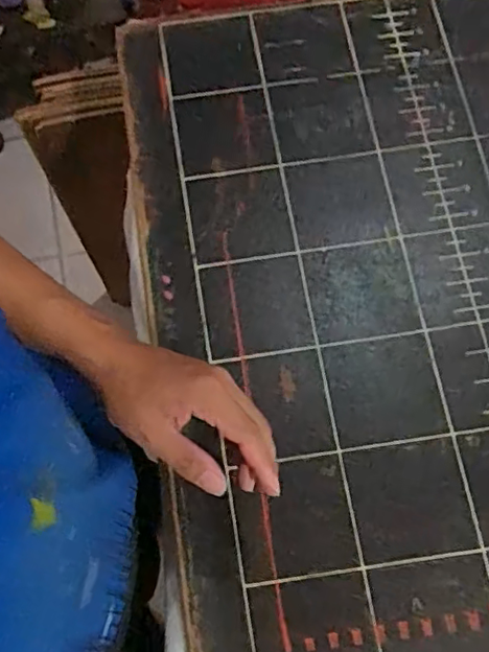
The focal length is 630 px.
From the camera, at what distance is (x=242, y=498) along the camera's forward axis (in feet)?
1.726

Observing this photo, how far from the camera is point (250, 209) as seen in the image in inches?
25.59

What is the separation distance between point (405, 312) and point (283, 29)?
353mm

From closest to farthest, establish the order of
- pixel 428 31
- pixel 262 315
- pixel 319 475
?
pixel 319 475 < pixel 262 315 < pixel 428 31

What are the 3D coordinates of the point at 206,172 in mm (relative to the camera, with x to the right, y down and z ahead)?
(-40, -152, 656)

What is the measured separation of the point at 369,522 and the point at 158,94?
495 mm

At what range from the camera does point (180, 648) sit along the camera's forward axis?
19.40 inches

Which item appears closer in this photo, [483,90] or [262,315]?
[262,315]

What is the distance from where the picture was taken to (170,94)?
0.695 m

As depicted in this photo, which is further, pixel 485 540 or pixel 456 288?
pixel 456 288

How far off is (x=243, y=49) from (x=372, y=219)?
252mm

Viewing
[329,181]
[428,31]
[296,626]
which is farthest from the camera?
[428,31]

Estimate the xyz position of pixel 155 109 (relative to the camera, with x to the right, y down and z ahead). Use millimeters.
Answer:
(-97, -230, 701)

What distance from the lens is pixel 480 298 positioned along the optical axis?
606mm

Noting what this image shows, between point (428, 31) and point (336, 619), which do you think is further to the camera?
point (428, 31)

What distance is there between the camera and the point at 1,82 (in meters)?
1.686

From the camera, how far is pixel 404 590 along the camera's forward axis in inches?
19.75

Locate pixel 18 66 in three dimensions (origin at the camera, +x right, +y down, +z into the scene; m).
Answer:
(-0.582, -0.658, 1.666)

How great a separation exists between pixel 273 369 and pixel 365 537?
0.551ft

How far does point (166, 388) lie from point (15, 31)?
59.26 inches

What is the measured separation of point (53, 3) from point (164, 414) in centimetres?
149.1

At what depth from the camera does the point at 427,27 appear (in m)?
0.743

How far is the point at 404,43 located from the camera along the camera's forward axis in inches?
28.74
